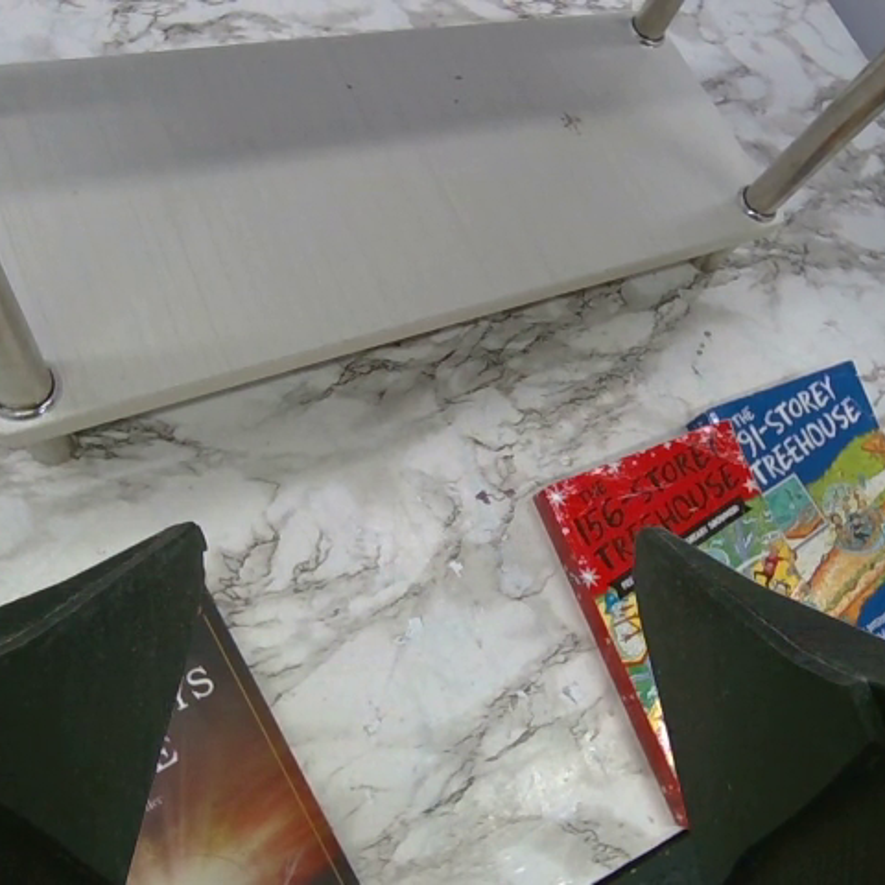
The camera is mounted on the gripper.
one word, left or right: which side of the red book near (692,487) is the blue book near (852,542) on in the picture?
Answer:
right
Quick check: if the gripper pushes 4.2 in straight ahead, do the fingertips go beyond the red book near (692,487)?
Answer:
no
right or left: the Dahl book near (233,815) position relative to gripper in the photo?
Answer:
left
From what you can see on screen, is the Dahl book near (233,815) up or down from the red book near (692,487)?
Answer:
down
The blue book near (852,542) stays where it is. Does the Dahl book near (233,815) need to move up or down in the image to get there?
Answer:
up
